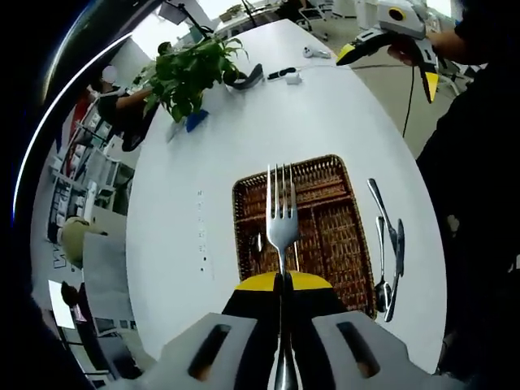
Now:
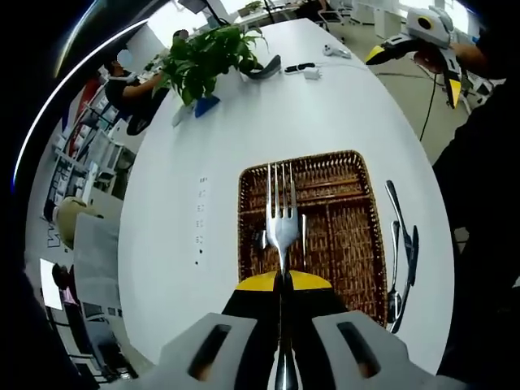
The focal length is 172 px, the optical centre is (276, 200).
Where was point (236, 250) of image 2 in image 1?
[235, 255]
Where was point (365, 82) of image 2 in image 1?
[345, 82]
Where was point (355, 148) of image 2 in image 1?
[335, 152]
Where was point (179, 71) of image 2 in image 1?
[166, 91]
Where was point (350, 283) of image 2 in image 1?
[340, 277]
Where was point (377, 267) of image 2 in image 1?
[364, 261]
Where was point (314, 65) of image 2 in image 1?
[294, 70]
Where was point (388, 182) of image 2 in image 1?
[371, 180]
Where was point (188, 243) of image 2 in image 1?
[191, 252]
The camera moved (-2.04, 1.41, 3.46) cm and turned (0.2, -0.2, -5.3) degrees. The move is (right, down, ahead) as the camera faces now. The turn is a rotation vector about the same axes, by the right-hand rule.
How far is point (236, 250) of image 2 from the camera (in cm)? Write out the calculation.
Match in image 1: (235, 255)
Lens distortion: small
Without the rotation = (235, 255) rotated by (-0.2, 0.2, 5.3) degrees = (231, 252)
Parallax in x = 231 − 236 = -5 px, too small to triangulate
Depth ≈ 35.6 cm
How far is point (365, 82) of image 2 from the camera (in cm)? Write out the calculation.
Match in image 1: (345, 82)
Lens distortion: too large to triangulate
Depth ≈ 41.2 cm
